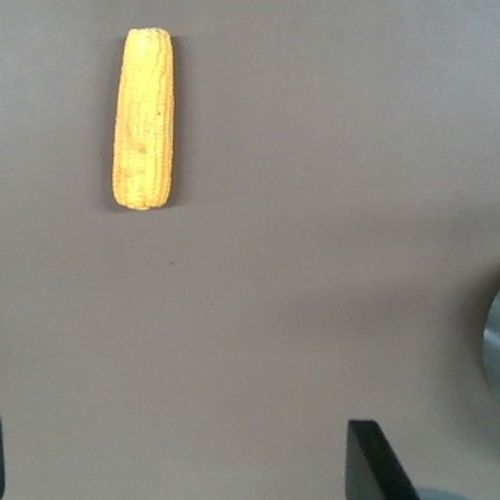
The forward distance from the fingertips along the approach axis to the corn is 0.35 m.
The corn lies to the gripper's left.
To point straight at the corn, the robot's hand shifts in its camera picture up.
